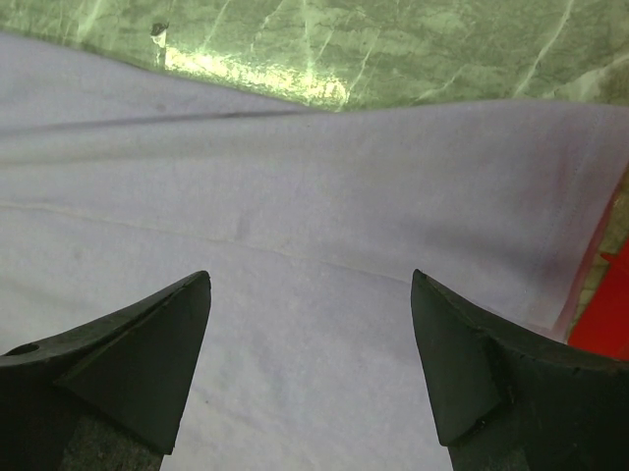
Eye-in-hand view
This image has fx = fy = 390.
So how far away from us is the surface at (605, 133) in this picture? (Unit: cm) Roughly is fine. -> Roughly 19 cm from the viewpoint.
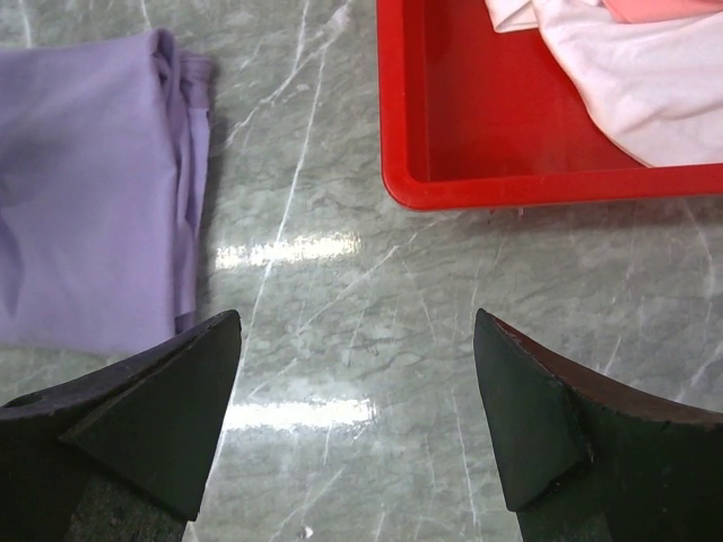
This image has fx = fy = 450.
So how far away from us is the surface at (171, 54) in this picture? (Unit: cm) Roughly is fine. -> Roughly 32 cm from the viewpoint.
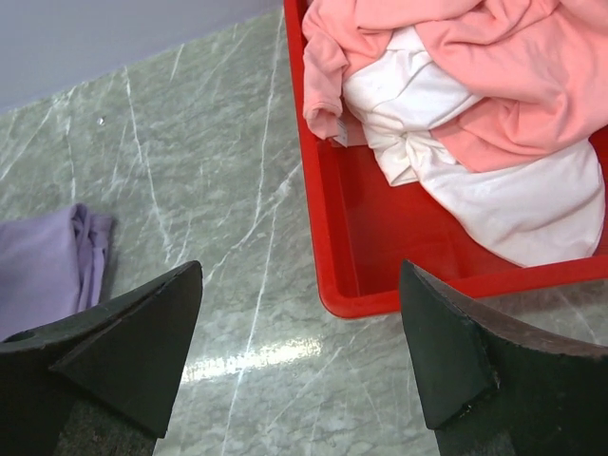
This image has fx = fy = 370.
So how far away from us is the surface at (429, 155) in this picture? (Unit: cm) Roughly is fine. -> Roughly 33 cm from the viewpoint.
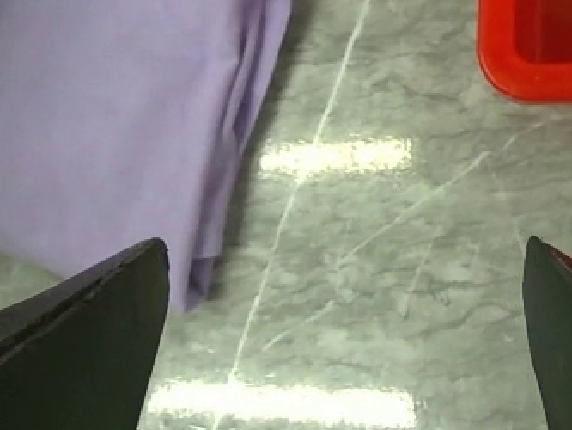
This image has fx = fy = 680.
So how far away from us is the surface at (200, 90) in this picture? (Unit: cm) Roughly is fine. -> Roughly 34 cm from the viewpoint.
